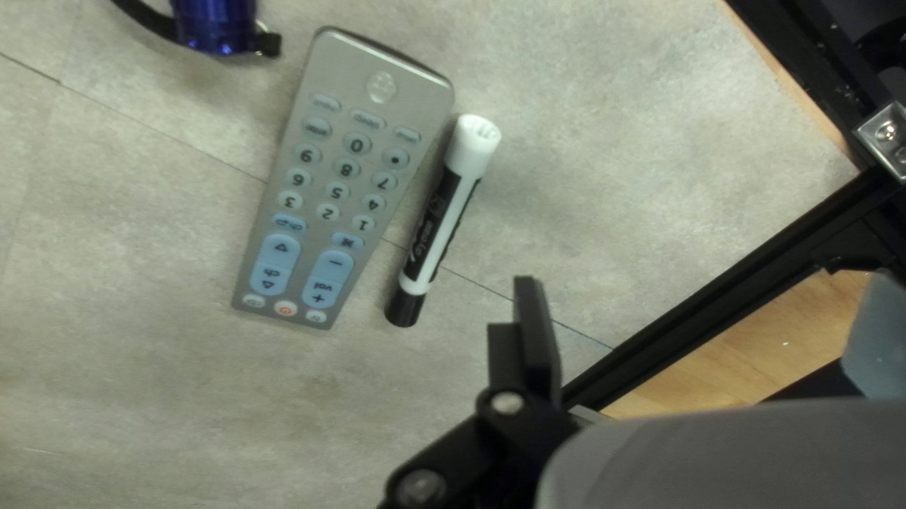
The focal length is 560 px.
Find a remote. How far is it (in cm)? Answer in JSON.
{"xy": [372, 100], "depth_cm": 18.9}
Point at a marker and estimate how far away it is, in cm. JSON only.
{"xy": [476, 137], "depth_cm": 21.6}
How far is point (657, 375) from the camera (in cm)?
37.1
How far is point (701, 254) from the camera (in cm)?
29.7
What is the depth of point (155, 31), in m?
0.191
